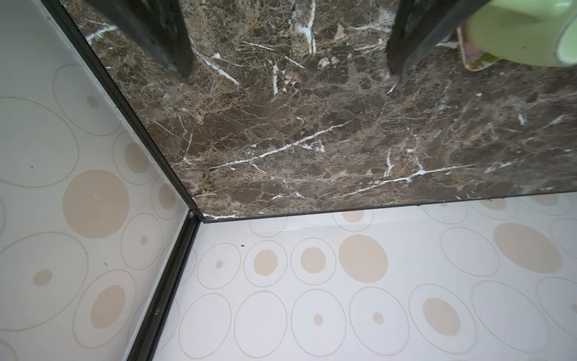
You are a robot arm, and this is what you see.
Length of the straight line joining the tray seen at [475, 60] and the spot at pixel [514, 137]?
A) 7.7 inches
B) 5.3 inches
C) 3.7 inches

A

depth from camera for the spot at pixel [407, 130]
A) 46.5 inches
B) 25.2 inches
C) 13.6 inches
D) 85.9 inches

C

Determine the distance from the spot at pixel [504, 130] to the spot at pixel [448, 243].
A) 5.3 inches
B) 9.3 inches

B

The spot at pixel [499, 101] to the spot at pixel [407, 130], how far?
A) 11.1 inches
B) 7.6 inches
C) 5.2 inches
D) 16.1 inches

C

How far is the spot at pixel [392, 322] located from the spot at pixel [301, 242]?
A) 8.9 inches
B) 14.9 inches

A

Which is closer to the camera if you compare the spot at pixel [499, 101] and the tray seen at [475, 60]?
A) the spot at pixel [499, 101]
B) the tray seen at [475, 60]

B

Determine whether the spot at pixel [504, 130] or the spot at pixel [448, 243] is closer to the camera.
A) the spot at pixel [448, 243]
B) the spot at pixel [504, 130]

B

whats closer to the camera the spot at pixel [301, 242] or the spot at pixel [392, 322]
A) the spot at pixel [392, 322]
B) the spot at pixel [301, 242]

A

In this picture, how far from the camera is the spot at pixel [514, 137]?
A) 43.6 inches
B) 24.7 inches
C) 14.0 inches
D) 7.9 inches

C

